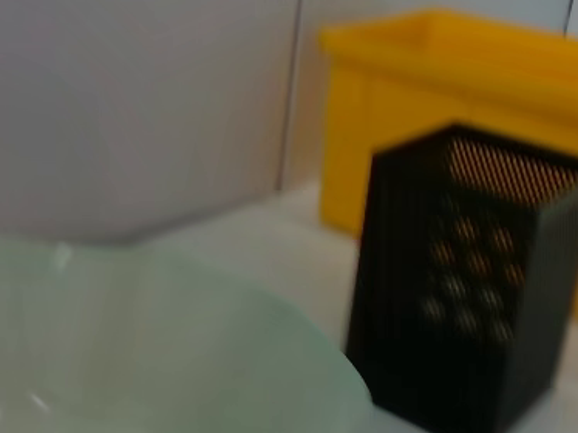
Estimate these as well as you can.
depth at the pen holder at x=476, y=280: 34.7 centimeters
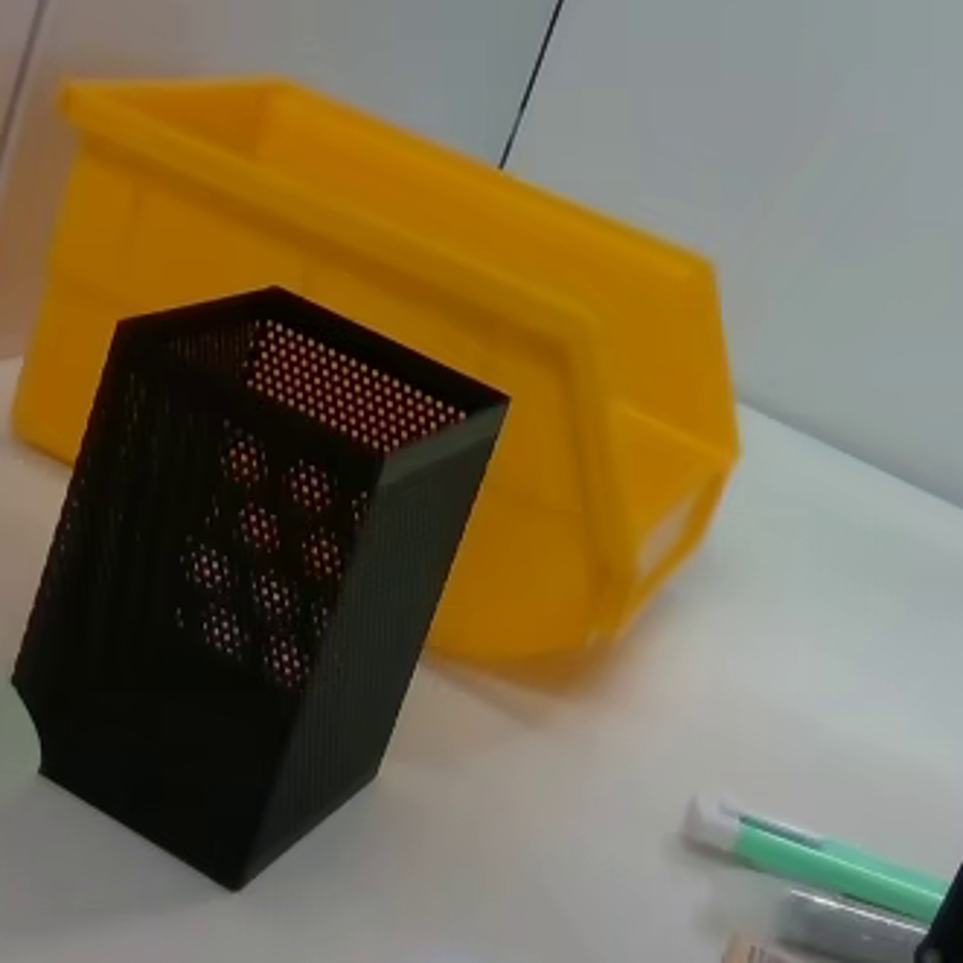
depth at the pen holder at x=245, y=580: 38.4 centimeters
